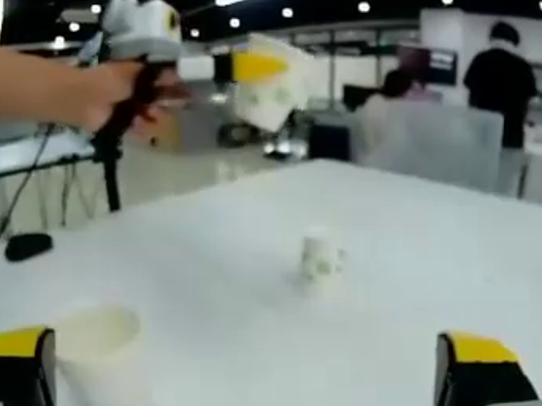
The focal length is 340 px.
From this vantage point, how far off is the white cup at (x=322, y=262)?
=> 40.3 centimeters.
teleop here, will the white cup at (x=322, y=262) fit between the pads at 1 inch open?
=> No.
